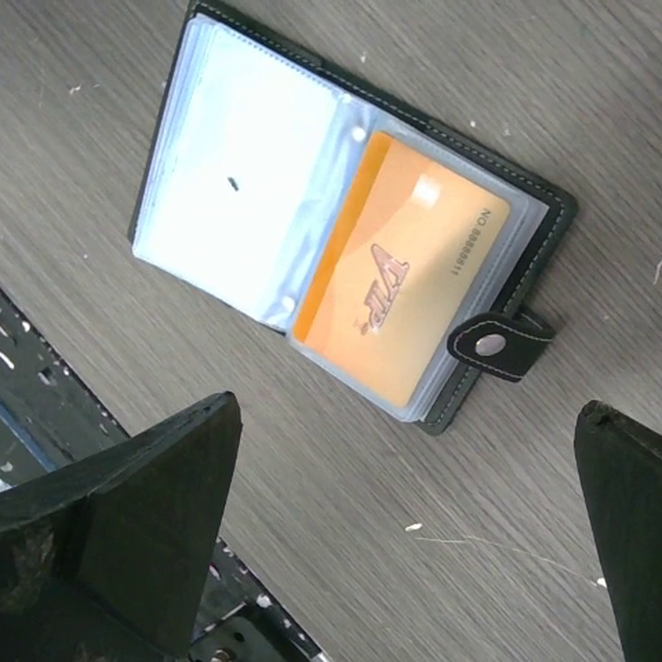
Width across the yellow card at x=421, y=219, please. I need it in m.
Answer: Roughly 0.053 meters.
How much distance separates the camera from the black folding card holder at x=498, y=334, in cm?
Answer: Somewhere near 17.9 centimeters.
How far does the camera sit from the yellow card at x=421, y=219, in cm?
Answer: Close to 20.0 centimeters.
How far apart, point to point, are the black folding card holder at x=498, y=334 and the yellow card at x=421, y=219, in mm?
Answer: They're about 50 millimeters apart.
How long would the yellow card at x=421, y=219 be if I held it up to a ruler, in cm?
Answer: around 8.4 centimeters
